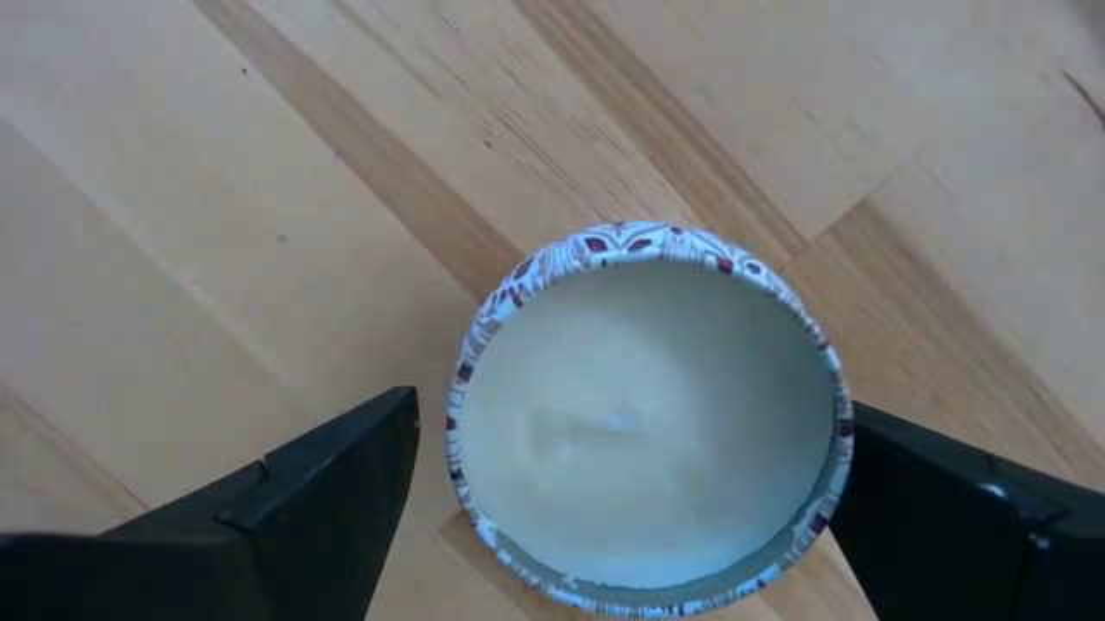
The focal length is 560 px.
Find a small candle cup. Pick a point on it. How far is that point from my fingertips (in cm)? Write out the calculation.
Where the fingertips would meet: at (617, 405), depth ≈ 10.9 cm
Small candle cup: at (650, 416), depth ≈ 9.3 cm
Forward = object depth - fingertip depth = 9.3 - 10.9 = -1.6 cm
Right of the fingertips ≈ 0.4 cm
Down from the fingertips ≈ -0.1 cm
Total distance = sqrt(forward^2 + right^2 + down^2) = sqrt((-1.6)^2 + 0.4^2 + (-0.1)^2) = 1.7 cm
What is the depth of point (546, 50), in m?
0.103
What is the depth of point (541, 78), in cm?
10.4
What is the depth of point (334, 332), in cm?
11.7
